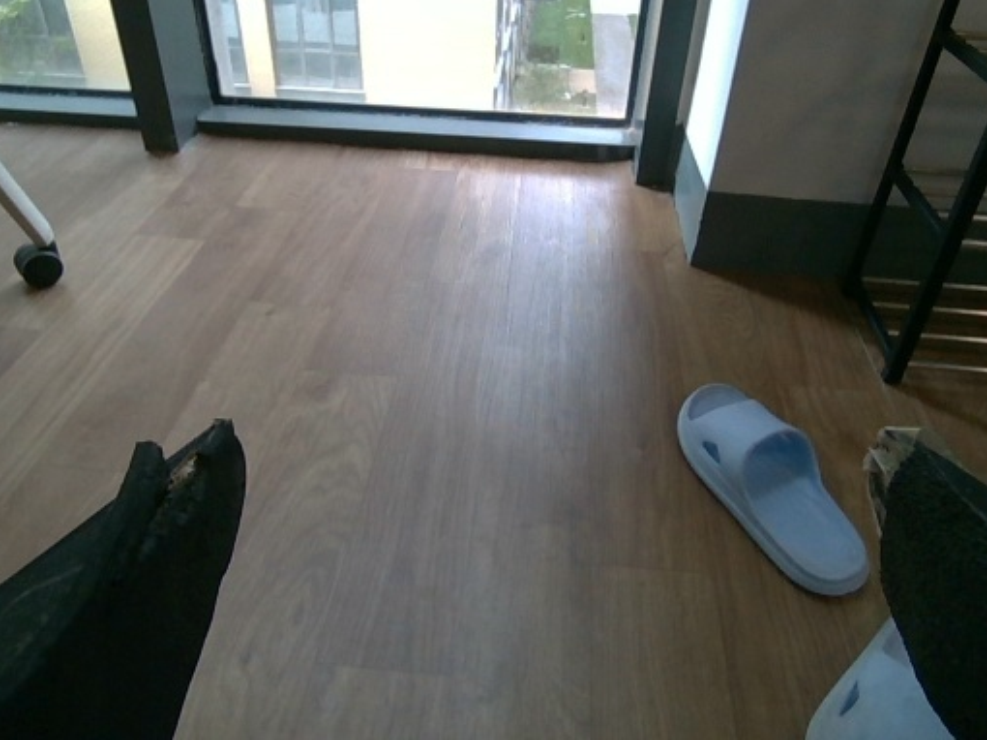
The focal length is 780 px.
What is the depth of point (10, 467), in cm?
79.2
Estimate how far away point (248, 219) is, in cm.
125.7
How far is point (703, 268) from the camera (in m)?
1.113
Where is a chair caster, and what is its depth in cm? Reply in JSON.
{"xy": [37, 264], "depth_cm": 104.6}
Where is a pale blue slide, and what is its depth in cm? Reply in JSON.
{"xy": [755, 460], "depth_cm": 71.9}
